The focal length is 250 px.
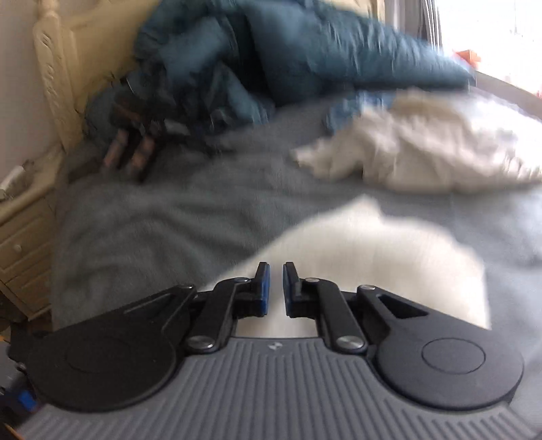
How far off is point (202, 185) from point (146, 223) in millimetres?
104

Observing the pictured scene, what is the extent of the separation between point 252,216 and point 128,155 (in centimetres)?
32.0

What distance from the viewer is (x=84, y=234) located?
0.929 feet

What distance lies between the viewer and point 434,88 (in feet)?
2.578

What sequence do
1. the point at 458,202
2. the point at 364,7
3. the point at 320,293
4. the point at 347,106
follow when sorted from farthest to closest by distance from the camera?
the point at 364,7, the point at 347,106, the point at 458,202, the point at 320,293

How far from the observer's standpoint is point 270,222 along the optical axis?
0.289 metres

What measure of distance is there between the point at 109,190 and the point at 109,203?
0.048m

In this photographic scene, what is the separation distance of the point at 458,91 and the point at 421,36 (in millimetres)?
837

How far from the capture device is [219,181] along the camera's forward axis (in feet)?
1.208

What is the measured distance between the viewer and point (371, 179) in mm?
351

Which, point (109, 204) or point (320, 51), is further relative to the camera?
point (320, 51)

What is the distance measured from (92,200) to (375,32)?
2.957 feet

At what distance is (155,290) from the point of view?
0.711 feet

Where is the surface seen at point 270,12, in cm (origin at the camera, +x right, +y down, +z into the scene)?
(-1.2, -51.5, 50.4)

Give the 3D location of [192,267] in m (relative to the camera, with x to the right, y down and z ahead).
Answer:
(-0.083, 0.056, 0.239)

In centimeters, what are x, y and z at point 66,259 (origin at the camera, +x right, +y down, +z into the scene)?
(-29.0, 6.6, 25.7)

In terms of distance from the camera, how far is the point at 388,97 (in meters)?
0.562

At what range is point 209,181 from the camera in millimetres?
371

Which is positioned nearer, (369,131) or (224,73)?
(369,131)

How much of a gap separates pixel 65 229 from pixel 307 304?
0.407 metres

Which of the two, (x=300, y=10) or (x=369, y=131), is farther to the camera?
(x=300, y=10)

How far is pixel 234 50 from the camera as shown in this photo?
0.537m

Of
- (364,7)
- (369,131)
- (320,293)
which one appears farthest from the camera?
(364,7)
